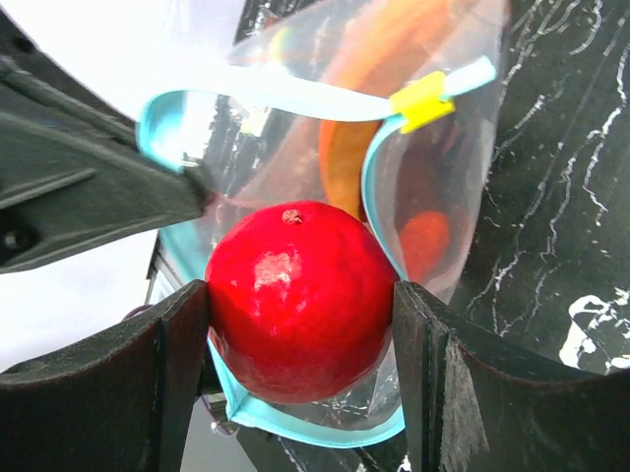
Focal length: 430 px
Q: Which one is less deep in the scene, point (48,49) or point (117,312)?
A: point (48,49)
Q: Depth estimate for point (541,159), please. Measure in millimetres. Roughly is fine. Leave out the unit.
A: 291
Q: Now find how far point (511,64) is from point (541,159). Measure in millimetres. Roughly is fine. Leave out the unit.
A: 80
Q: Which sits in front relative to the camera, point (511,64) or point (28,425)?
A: point (28,425)
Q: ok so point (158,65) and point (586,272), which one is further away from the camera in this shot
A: point (158,65)
